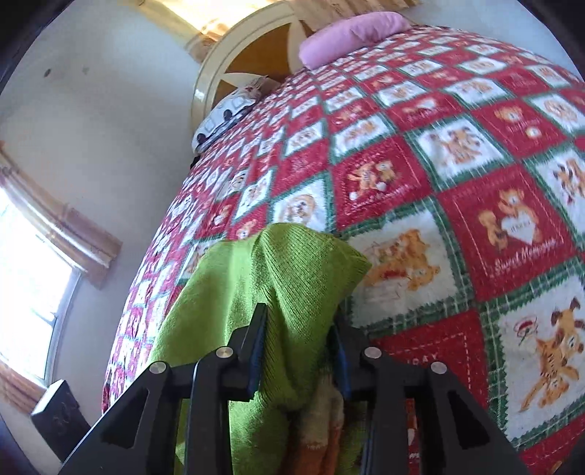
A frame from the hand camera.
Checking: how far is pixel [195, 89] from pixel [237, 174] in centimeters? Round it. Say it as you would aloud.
one hundred thirty-eight centimetres
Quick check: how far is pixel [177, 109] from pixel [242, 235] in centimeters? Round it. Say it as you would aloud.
one hundred seventy-seven centimetres
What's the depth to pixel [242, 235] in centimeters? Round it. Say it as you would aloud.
twenty-nine centimetres
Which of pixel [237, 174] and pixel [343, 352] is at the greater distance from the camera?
pixel [237, 174]
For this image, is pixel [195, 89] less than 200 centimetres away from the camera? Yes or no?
yes
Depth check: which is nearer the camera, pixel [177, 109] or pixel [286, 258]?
pixel [286, 258]
